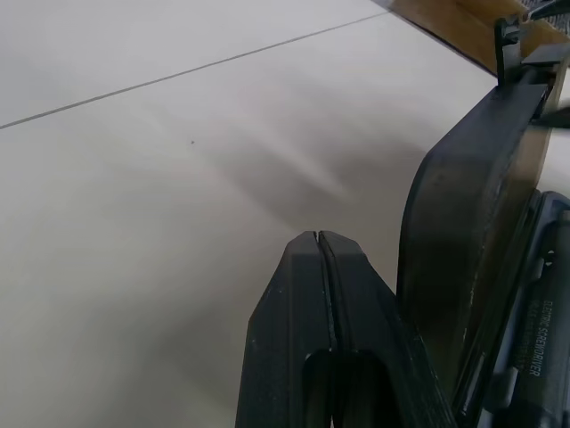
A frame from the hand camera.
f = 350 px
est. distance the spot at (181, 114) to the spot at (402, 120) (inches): 6.0
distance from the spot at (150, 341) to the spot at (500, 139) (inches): 4.3
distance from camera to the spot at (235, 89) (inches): 8.1
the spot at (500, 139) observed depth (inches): 3.3
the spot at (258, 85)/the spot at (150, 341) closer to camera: spot at (150, 341)
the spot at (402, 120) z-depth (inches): 9.6
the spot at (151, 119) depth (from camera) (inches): 6.6
